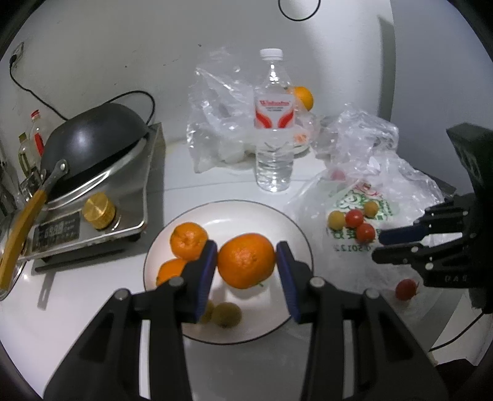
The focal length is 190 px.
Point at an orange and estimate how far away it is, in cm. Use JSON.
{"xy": [247, 258], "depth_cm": 10.9}
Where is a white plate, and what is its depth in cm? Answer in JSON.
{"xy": [225, 219], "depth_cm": 24.5}
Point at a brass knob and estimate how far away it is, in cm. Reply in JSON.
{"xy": [98, 210], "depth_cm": 15.8}
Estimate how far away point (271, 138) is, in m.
0.260
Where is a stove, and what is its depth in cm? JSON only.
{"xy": [127, 187], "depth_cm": 21.4}
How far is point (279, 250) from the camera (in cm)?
11.0
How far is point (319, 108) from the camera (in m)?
0.633
